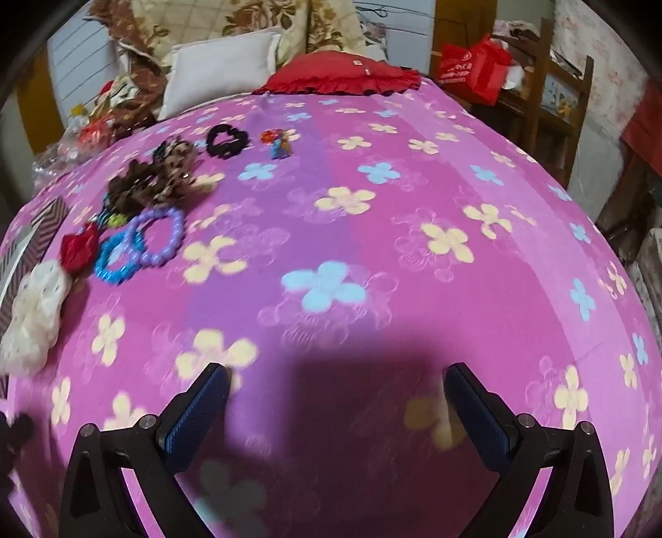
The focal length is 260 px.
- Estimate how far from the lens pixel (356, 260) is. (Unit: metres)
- 0.152 metres.
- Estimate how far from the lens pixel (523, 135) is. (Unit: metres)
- 0.604 metres.
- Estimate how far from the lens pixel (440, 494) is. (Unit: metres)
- 0.079 metres.
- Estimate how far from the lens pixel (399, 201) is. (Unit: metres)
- 0.186 metres.
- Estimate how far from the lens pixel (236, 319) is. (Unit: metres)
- 0.130 metres.
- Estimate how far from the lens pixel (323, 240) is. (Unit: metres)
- 0.162 metres.
